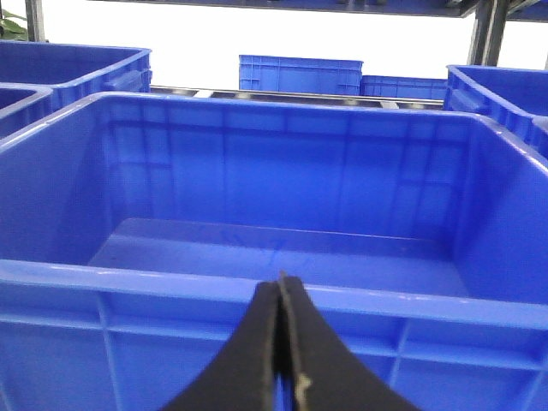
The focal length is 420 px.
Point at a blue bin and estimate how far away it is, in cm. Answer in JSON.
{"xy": [265, 73], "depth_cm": 147.4}
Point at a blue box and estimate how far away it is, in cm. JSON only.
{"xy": [43, 68], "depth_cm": 79.8}
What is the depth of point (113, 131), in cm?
48.3
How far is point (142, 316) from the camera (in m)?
0.201
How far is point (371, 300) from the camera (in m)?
0.184
